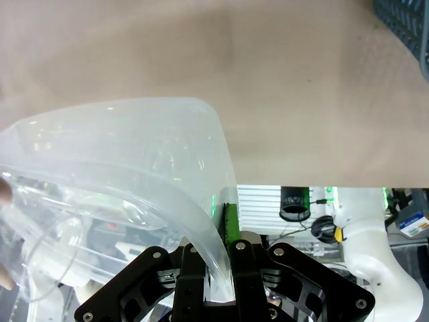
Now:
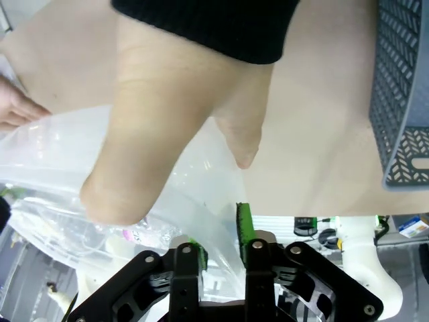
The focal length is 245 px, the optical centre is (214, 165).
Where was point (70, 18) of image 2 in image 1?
out of view
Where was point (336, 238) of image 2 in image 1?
[334, 228]
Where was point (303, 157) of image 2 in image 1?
[286, 76]
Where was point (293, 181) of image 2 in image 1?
[274, 121]
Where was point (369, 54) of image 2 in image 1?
out of view
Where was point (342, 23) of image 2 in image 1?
out of view
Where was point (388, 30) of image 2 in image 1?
out of view
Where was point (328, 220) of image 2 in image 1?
[324, 201]
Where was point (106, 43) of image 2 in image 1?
out of view
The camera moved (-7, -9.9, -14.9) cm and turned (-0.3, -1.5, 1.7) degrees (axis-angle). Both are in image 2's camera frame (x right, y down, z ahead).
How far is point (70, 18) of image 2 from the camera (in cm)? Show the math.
Same point in image 1: out of view, so can't triangulate
Depth ≈ 28.2 cm
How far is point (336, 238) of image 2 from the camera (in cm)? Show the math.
Same point in image 1: (334, 228)
Lens distortion: too large to triangulate
Depth ≈ 87.3 cm
